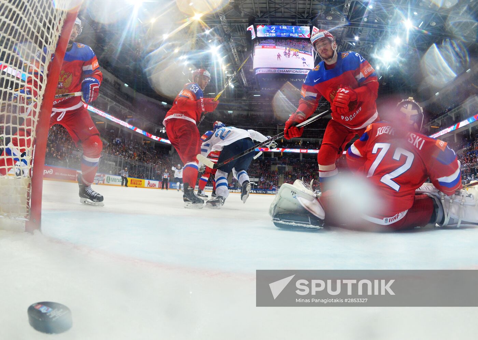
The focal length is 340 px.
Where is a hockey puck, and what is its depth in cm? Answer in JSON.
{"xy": [50, 317], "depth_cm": 67.6}
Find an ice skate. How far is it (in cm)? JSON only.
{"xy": [89, 194], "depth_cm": 233.9}
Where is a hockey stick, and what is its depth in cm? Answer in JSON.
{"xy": [254, 147], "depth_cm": 317.0}
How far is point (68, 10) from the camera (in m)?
1.258
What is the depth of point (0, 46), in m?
1.289
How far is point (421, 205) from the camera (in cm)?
164.1
